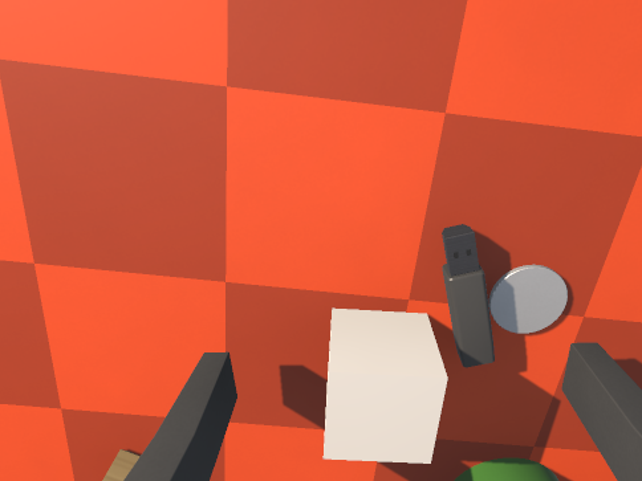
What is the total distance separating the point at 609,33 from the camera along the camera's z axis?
102 mm

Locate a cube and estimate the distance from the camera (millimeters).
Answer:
[382, 387], 109 millimeters

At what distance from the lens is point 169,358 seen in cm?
14.6

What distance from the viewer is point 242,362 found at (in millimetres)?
146

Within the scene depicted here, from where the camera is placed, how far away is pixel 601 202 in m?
0.12

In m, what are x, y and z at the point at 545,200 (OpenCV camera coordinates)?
(0.064, -0.011, 0.119)

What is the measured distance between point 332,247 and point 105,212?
6.5 cm

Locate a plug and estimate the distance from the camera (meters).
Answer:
(467, 297), 0.121 meters

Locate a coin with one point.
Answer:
(528, 298)

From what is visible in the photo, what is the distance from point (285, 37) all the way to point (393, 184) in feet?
0.15

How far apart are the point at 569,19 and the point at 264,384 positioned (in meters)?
0.14

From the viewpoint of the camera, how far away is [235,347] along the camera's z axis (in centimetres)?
14.3

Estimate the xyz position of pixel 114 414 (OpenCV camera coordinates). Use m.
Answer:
(-0.072, 0.061, 0.157)

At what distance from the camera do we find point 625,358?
0.453ft

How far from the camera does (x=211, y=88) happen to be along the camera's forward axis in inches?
4.43

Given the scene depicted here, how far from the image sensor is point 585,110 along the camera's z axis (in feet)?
0.36

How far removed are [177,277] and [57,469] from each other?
3.89 inches
